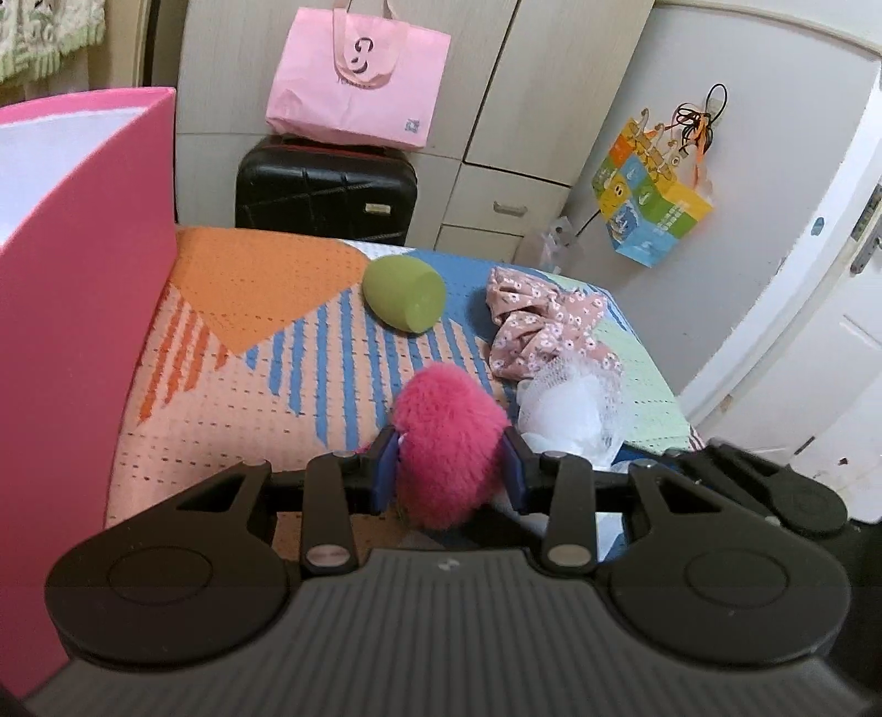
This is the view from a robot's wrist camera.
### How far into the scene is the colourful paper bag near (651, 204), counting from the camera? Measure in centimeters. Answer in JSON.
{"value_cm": 66}

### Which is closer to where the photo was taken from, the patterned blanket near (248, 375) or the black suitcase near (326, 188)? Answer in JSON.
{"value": "patterned blanket"}

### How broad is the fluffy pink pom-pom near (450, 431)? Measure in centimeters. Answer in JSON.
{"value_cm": 4}

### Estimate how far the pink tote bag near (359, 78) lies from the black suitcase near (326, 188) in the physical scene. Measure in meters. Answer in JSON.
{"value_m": 0.23}

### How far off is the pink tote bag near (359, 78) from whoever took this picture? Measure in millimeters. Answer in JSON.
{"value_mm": 643}

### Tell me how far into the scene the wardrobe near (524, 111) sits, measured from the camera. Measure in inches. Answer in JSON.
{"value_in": 35}

